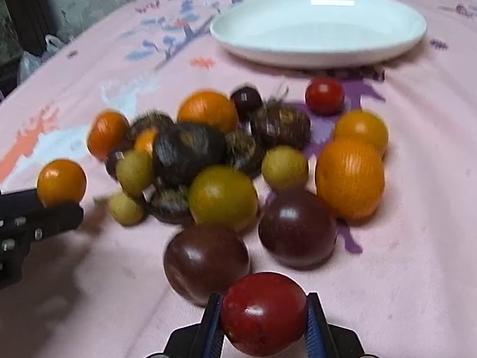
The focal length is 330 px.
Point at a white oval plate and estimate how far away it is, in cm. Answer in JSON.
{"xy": [302, 29], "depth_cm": 35.8}
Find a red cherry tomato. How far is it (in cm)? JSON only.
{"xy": [325, 93], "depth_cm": 23.6}
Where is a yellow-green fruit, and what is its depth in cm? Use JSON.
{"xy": [284, 165], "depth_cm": 19.0}
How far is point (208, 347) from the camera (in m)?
0.09
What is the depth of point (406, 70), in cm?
26.3
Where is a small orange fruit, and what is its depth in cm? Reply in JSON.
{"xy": [348, 167], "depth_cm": 16.0}
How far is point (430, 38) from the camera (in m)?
0.32
